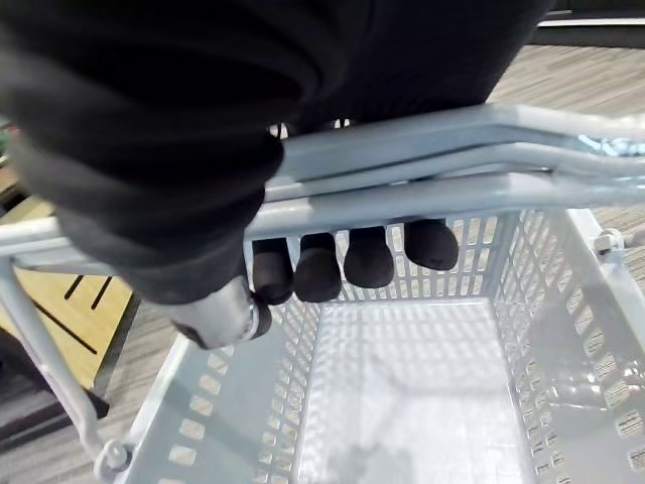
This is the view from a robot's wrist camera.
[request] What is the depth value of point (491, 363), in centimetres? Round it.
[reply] 31 centimetres
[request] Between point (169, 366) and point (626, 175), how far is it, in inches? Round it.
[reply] 8 inches
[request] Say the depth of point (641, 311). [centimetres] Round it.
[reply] 13 centimetres
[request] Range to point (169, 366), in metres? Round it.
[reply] 0.18 metres
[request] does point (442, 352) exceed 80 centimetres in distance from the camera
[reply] No
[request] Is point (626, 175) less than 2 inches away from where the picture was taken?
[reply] No
